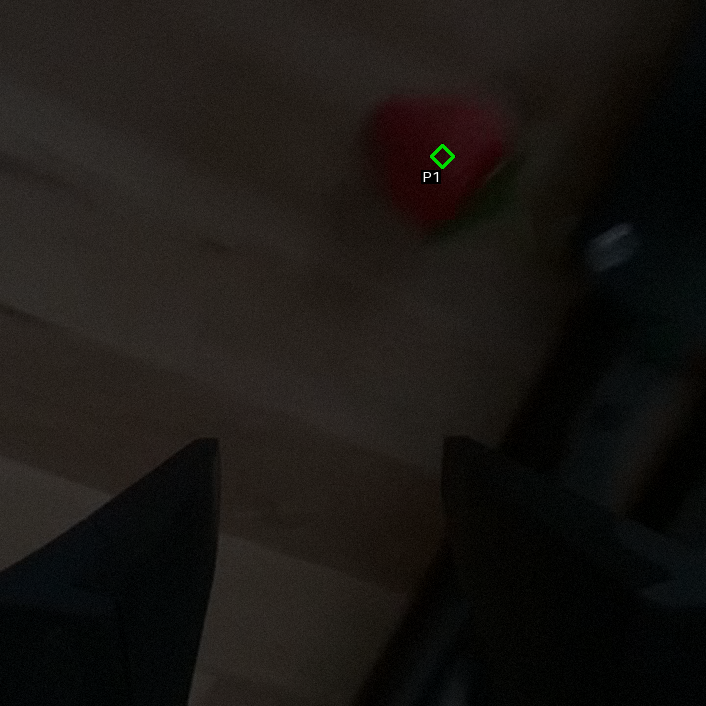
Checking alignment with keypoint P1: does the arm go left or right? Right.
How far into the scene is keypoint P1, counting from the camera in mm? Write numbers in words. One hundred fifty-one millimetres.
